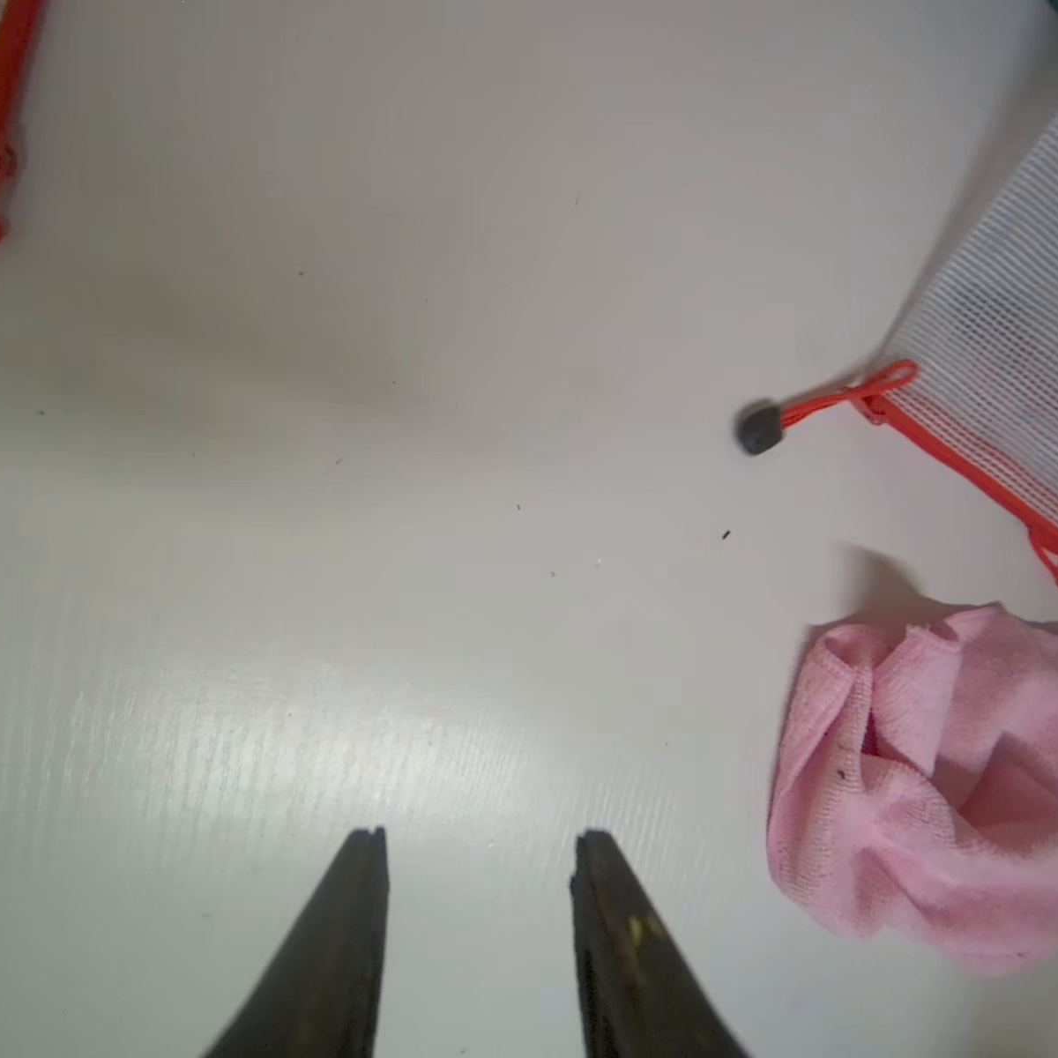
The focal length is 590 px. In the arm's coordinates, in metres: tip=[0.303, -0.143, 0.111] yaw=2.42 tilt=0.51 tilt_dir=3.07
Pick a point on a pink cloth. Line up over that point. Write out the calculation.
Pink cloth: at (948, 796)
Where the gripper would land: (354, 649)
Gap right in the image ≈ 0.274 m
Gap up in the image ≈ -0.103 m
Image right, in the arm's axes = (cos(yaw), sin(yaw)) = (cos(2.42), sin(2.42)) = (-0.751, 0.661)
Image up, in the arm's axes = (-sin(yaw), cos(yaw)) = (-0.661, -0.751)
Move = gap right × image right + gap up × image up = 0.274 × (-0.751, 0.661) + (-0.103) × (-0.661, -0.751) = (-0.138, 0.258) m
Target = tip + move = (0.303, -0.143) + (-0.138, 0.258) = (0.165, 0.115) m
Length of the move = √((-0.138)² + 0.258²) = 0.293 m
Lined up already (within 0.02 m)? 0.293 ≥ 0.02, so no
